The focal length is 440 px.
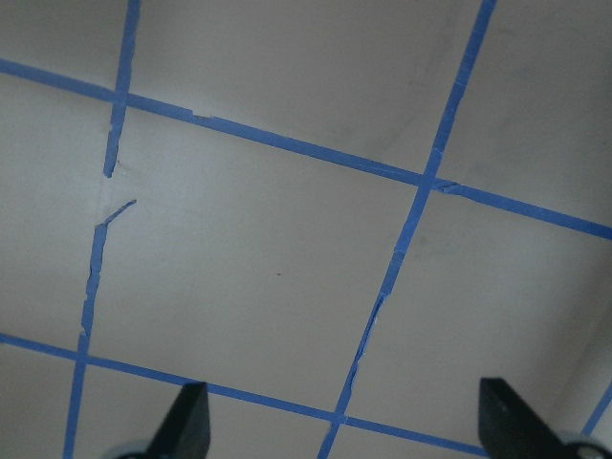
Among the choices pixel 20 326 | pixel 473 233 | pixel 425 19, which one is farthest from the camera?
pixel 20 326

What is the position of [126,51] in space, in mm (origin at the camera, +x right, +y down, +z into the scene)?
(-137, -130, 327)

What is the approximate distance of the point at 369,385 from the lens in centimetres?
41.6

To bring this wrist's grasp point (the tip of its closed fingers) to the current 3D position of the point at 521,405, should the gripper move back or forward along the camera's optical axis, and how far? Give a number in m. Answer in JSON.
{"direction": "back", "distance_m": 0.036}

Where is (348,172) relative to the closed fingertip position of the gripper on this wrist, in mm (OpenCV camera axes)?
(19, -103, 195)

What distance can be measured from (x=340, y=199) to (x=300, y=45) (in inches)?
4.78

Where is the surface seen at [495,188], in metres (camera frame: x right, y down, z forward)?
(0.150, -0.031, 0.359)

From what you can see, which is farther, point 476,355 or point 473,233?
point 476,355

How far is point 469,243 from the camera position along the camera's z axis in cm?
37.3

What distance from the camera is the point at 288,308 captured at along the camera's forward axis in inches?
15.43

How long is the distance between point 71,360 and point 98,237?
129 mm

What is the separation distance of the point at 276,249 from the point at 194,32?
7.04 inches

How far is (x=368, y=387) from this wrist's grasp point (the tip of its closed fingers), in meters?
0.277

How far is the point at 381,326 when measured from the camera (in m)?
0.397

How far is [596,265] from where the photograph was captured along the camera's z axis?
37.9 centimetres

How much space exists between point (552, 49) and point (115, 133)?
0.338 m

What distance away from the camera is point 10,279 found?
0.383m

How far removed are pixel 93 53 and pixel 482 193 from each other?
320mm

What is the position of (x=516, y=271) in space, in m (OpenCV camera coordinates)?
(0.177, 0.038, 0.381)

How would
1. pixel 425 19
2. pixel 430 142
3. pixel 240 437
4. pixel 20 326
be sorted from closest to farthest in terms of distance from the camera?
pixel 425 19
pixel 430 142
pixel 20 326
pixel 240 437

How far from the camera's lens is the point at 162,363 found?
409 millimetres

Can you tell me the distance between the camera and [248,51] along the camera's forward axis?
0.328 metres

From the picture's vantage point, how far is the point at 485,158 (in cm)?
35.1

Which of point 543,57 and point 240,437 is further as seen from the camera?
point 240,437

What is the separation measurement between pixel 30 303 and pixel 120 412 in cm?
13.4

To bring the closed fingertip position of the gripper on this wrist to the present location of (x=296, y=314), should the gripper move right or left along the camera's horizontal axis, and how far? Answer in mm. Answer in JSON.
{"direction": "left", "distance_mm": 24}

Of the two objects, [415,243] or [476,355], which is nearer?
[415,243]
